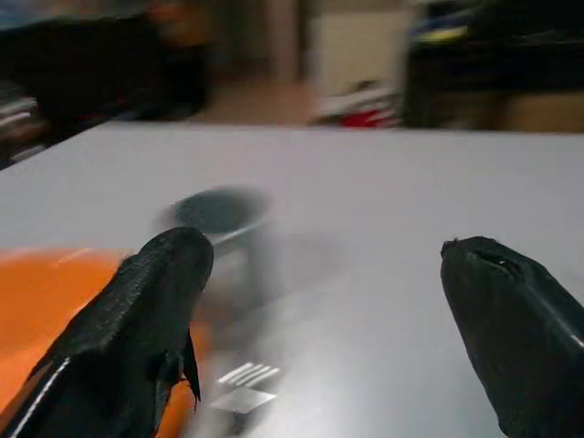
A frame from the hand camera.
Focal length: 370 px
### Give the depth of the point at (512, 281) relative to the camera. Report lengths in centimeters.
About 7.3cm from the camera.

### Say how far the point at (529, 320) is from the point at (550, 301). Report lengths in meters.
Best guess: 0.005m.

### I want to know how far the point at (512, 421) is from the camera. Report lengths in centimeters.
Around 7.2cm.

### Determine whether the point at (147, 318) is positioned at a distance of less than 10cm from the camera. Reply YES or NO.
YES.

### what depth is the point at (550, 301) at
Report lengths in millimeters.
Estimated at 66mm.

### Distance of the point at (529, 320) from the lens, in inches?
It's roughly 2.7in from the lens.

